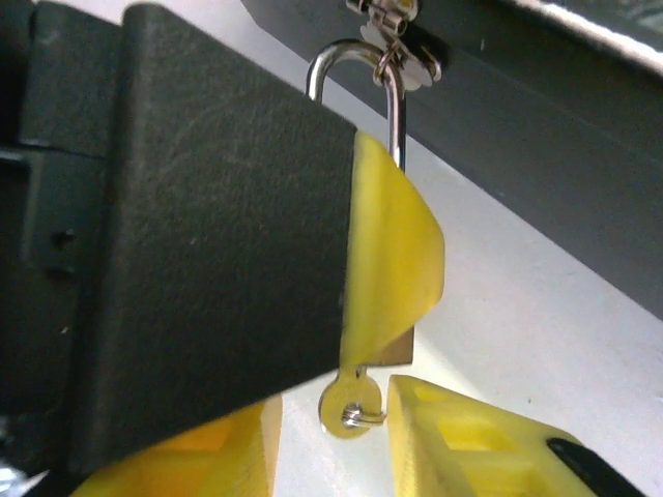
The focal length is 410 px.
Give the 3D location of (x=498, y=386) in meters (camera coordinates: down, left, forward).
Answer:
(0.042, -0.051, 0.121)

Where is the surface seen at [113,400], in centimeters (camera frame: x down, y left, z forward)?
(1.7, 2.3, 4.4)

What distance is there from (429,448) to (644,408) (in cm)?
8.5

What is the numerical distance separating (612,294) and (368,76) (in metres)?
0.101

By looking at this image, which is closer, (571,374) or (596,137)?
(596,137)

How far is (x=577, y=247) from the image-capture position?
115mm

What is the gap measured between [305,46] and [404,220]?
12.4cm

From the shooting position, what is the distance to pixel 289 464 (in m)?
0.137

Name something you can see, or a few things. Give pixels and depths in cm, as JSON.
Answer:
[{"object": "key", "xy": [348, 403], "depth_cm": 9.2}]

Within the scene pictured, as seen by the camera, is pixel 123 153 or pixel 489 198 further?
pixel 489 198

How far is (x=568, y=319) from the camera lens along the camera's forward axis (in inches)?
4.70

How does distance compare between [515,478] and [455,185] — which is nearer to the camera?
[515,478]

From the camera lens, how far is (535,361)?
0.120 metres

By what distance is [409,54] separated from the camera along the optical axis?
0.092 meters

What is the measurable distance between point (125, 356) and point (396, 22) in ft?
0.268

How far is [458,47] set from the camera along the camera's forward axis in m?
0.081

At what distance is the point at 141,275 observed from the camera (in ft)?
0.152

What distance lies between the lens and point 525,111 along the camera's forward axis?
0.082 m
